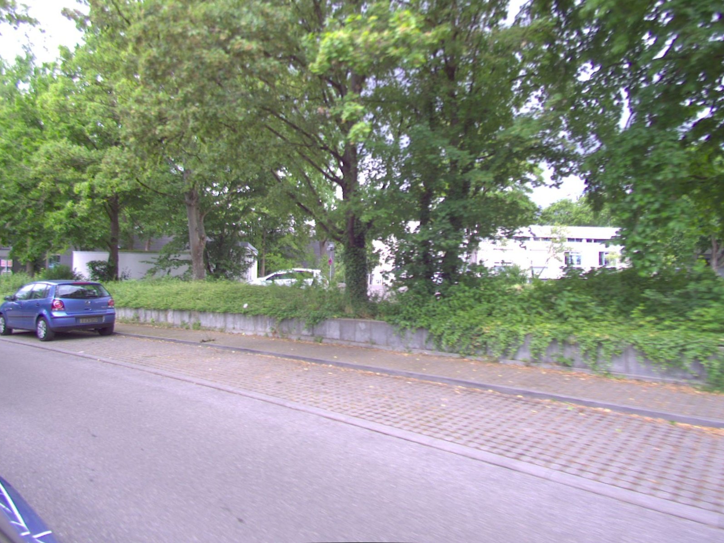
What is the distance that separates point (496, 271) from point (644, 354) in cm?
266

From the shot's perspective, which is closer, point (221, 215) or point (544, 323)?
point (544, 323)

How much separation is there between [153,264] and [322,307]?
20361mm

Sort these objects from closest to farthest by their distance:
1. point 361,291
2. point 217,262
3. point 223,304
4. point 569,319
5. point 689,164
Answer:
point 689,164 < point 569,319 < point 361,291 < point 223,304 < point 217,262

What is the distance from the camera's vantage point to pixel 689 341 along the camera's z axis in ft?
18.1

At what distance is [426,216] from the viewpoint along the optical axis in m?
8.80

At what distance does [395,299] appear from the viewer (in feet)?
31.6

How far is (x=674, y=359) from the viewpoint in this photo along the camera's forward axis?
556cm

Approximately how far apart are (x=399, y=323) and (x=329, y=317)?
72.1 inches

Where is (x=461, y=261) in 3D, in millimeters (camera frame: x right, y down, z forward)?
(1719, -174, 7803)

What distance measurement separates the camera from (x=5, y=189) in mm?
21320

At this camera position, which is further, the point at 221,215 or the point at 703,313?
the point at 221,215

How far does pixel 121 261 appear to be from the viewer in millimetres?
26725

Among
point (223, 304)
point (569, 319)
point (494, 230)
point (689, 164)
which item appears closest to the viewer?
point (689, 164)

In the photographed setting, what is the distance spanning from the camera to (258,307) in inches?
454

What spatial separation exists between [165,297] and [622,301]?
12.5 m

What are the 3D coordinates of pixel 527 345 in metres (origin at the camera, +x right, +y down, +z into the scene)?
(2.50, 1.08, 6.79)

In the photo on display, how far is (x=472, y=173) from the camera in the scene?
28.5ft

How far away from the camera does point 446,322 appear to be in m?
7.83

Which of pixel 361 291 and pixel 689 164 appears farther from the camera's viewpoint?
pixel 361 291

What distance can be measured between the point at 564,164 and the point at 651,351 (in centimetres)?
592

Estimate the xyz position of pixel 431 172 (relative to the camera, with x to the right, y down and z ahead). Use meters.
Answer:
(1.34, -1.86, 8.71)

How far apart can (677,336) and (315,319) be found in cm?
646
